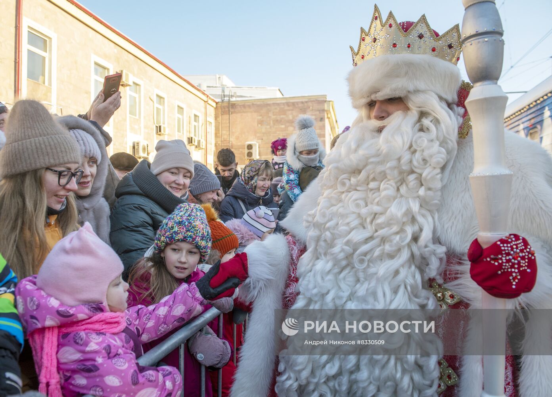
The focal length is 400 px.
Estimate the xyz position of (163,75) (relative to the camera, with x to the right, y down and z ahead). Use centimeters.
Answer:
(-489, -532, 1744)

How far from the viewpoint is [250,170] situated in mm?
4309

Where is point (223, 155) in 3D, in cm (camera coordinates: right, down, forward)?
(-70, -57, 530)

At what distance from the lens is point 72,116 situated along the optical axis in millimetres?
2605

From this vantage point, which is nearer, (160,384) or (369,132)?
(160,384)

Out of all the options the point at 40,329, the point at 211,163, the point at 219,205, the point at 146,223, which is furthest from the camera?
the point at 211,163

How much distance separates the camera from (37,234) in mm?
1782

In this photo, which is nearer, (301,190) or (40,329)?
(40,329)

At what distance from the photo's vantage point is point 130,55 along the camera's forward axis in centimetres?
1493

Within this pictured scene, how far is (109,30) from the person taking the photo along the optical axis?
1345 centimetres

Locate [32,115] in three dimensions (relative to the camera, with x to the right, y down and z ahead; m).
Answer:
(-1.18, -0.40, 1.96)

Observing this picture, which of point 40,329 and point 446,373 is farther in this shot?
point 446,373

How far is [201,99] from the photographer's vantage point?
71.3 feet

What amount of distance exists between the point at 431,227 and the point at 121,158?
13.5 ft

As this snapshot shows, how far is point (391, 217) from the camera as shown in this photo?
5.17ft

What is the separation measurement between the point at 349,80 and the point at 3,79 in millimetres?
10358

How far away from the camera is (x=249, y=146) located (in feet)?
58.5

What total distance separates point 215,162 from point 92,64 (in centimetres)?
1052

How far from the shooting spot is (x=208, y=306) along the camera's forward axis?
212 cm

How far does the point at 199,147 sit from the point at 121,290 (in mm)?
20537

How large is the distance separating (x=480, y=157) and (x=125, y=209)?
2147 millimetres

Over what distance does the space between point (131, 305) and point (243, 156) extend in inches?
854

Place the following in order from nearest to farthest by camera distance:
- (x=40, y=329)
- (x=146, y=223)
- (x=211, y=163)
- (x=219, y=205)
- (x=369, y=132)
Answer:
(x=40, y=329), (x=369, y=132), (x=146, y=223), (x=219, y=205), (x=211, y=163)
